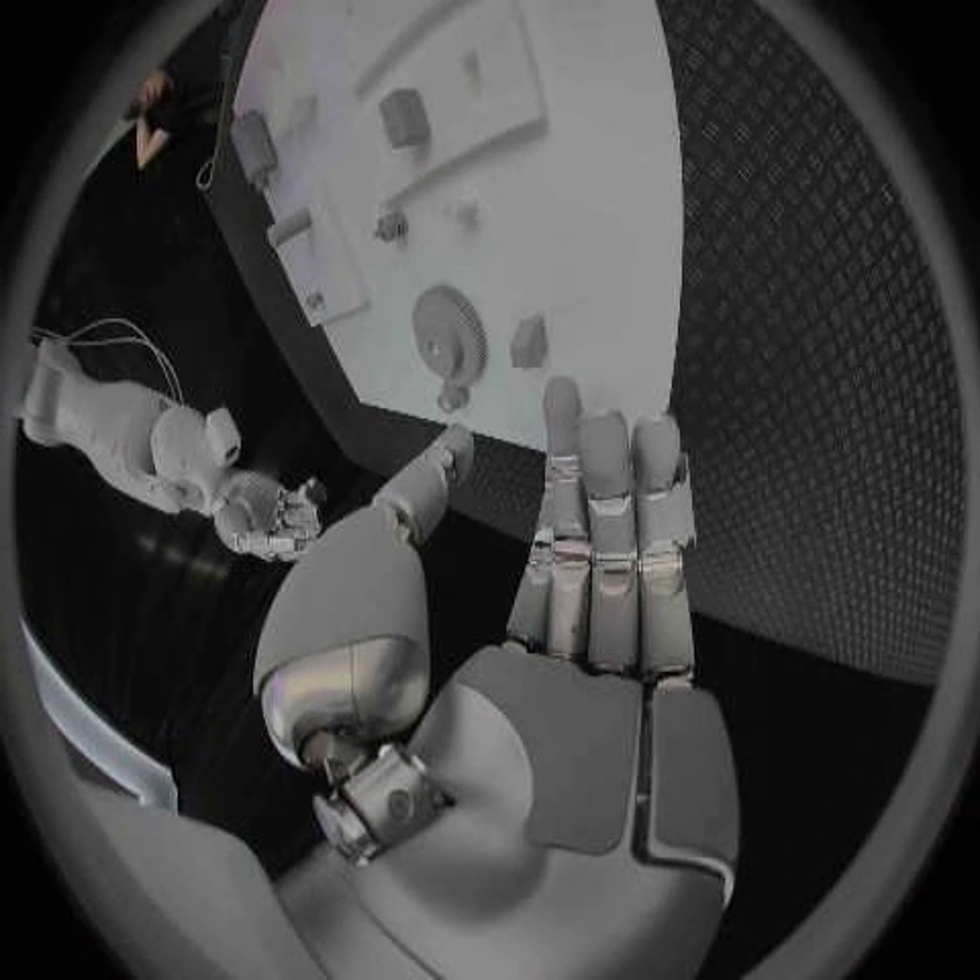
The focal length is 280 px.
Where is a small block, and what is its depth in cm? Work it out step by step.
Position in the image: (531, 339)
Edges: (529, 317), (529, 368)
Size in pixels = 368 − 317 = 51 px
Physical size ≈ 2.4 cm
Distance = focal length × physical size ÷ size in pixels = 280 × 2.4 ÷ 51 = 13.2 cm
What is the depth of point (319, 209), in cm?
15.4
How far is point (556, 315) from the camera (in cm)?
13.7
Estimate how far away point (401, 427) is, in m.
0.36
